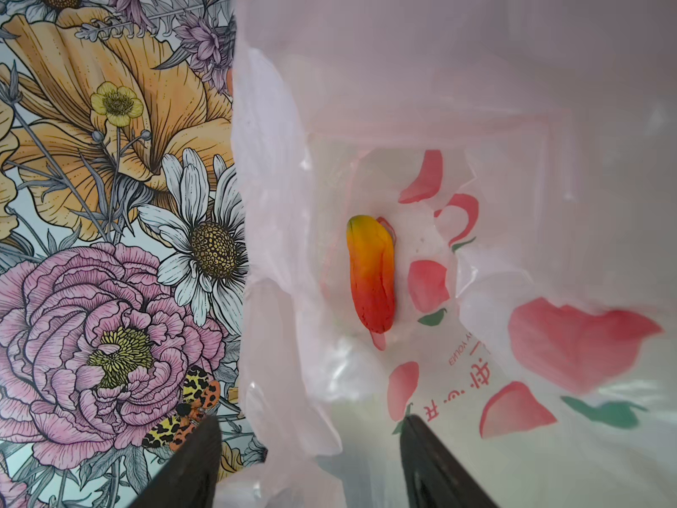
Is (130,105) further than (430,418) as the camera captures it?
Yes

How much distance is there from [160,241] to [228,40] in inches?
13.30

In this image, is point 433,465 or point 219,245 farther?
point 219,245

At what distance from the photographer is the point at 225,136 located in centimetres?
49.3

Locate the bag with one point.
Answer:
[527,132]

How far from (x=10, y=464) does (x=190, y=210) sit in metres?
0.432

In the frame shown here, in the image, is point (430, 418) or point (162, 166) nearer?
point (430, 418)

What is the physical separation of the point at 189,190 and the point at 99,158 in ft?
0.420

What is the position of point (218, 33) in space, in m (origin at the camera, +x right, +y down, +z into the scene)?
(-0.203, -0.343, 0.470)

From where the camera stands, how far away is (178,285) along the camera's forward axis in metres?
0.472

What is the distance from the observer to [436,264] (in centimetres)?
27.1

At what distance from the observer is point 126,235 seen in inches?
16.54

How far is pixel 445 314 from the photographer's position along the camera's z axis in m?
0.267

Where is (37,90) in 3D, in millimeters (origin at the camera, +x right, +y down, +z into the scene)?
(-402, -204, 349)

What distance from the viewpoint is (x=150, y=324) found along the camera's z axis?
1.481 ft

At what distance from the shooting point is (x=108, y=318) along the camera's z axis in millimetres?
415

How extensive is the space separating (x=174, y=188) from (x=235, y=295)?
20.9 cm

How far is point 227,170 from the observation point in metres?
0.502

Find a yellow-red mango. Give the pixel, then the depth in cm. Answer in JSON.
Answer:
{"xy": [371, 272], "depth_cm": 31.1}
